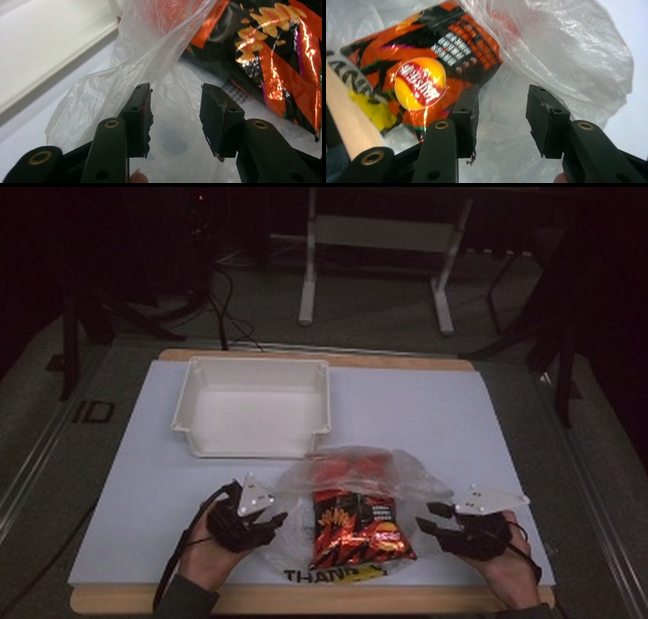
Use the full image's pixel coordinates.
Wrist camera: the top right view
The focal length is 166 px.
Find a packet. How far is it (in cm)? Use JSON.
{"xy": [420, 72], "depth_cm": 13.8}
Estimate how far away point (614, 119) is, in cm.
18.1
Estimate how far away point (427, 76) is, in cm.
13.8
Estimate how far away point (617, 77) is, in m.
0.207
